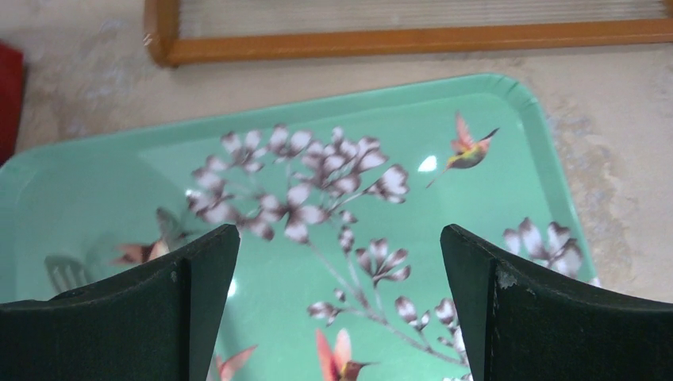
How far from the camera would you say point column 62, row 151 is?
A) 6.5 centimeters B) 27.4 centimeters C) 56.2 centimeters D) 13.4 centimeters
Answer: B
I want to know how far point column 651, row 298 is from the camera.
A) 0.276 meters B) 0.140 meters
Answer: A
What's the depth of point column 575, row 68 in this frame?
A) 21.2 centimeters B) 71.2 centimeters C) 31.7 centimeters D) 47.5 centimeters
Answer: C
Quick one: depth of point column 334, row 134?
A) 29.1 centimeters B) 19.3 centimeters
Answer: A
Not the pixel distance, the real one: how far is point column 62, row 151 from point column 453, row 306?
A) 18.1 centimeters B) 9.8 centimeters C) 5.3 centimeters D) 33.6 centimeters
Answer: D
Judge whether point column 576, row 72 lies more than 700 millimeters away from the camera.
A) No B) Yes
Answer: A
